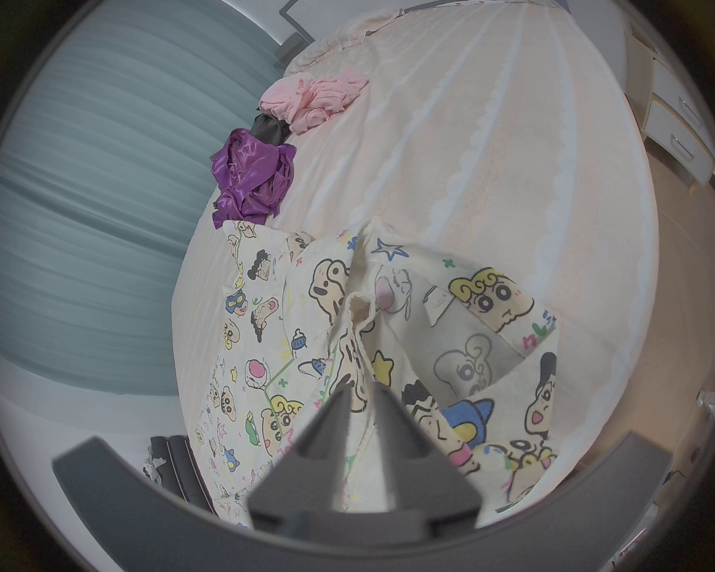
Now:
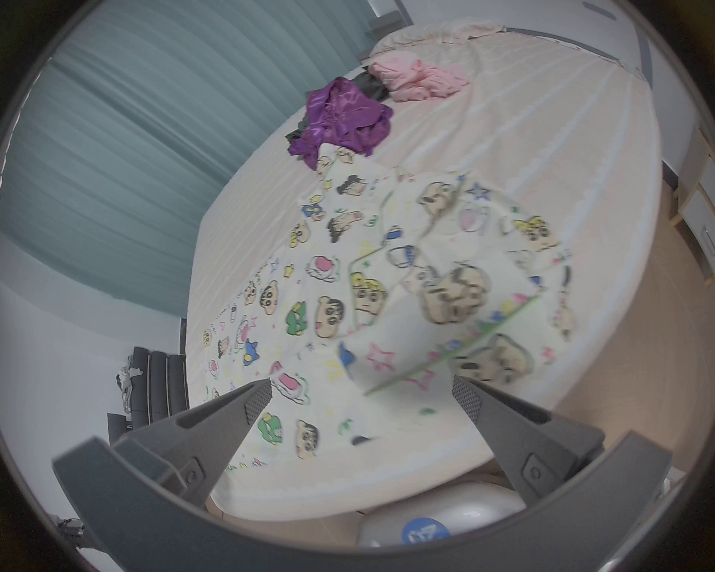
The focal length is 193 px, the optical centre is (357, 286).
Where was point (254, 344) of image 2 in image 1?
[231, 451]
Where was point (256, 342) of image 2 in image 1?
[231, 449]
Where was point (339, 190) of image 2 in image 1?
[250, 274]
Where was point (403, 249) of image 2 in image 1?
[311, 364]
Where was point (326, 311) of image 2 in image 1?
[271, 425]
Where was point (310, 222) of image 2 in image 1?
[235, 318]
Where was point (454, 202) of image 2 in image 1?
[365, 268]
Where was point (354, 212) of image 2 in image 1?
[269, 300]
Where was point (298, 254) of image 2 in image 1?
[236, 356]
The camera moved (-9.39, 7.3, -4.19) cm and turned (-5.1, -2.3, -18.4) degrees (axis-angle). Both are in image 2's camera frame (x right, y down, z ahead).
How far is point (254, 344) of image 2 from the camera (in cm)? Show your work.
Same point in image 1: (231, 451)
Lens distortion: too large to triangulate
Depth ≈ 28.4 cm
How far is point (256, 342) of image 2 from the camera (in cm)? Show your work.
Same point in image 1: (231, 449)
Lens distortion: too large to triangulate
Depth ≈ 28.5 cm
